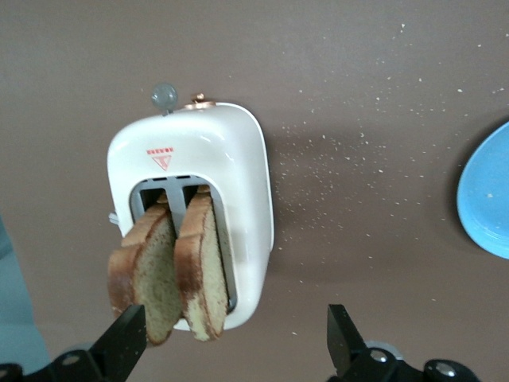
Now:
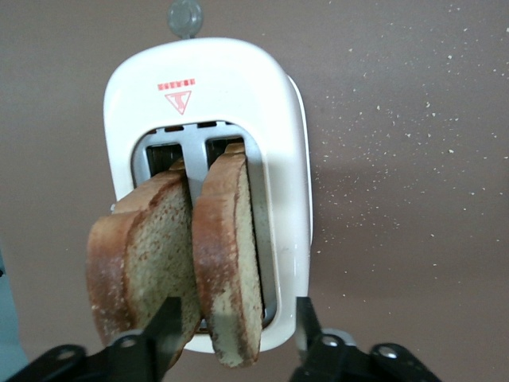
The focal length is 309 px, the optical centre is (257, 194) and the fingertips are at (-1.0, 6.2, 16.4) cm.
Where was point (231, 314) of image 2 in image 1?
[200, 311]
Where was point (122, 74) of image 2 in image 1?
[120, 141]
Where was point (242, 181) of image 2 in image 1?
[208, 218]
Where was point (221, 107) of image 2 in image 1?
[193, 167]
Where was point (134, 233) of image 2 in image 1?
[137, 260]
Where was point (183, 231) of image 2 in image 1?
[169, 249]
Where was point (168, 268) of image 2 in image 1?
[159, 277]
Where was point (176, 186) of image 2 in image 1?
[162, 219]
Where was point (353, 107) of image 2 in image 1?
[304, 136]
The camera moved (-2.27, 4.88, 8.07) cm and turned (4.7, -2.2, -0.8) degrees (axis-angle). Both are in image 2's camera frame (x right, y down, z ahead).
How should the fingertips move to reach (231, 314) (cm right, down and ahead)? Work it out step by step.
In image 1: (200, 311)
Lens distortion: small
Corrected for the turn = (200, 311) rotated by (-4.7, 2.2, 0.8) degrees = (209, 339)
Disparity in y = 339 − 314 = 25 px
Pixels from centre = 339 − 194 = 145 px
Depth = (focal length × move down − pixels from centre × move ahead) / disparity = (309 × 4.88 − 145 × 8.07) / 25 = (1507.92 − 1170.15) / 25 = 337.77 / 25 = 13.5 cm
Right of the camera = (x − centre x) × depth / focal length = (231 − 257) × 13.5 / 309 = -1.1 cm
Down from the camera = (y − centre y) × depth / focal length = (314 − 194) × 13.5 / 309 = 5.2 cm
Offset = (right, down, depth) − fingertips = (-1.1, 5.2, 13.5) − (-1.0, 6.2, 16.4) = (-0.1, -1.0, -2.9) cm
Between the fingers? maybe
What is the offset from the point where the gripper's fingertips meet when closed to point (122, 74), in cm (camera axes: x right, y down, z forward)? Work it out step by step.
In image 1: (120, 141)
Lens distortion: small
Corrected for the turn = (120, 141) rotated by (-4.7, 2.2, 0.8) degrees = (136, 166)
Disparity in y = 166 − 74 = 92 px
Pixels from centre = 166 − 194 = -28 px
Depth = (focal length × move down − pixels from centre × move ahead) / disparity = (309 × 4.88 − (-28) × 8.07) / 92 = (1507.92 − (-225.96)) / 92 = 1733.88 / 92 = 18.8 cm
Right of the camera = (x − centre x) × depth / focal length = (122 − 257) × 18.8 / 309 = -8.2 cm
Down from the camera = (y − centre y) × depth / focal length = (74 − 194) × 18.8 / 309 = -7.3 cm
Offset = (right, down, depth) − fingertips = (-8.2, -7.3, 18.8) − (-1.0, 6.2, 16.4) = (-7.2, -13.5, 2.4) cm
Between the fingers? no
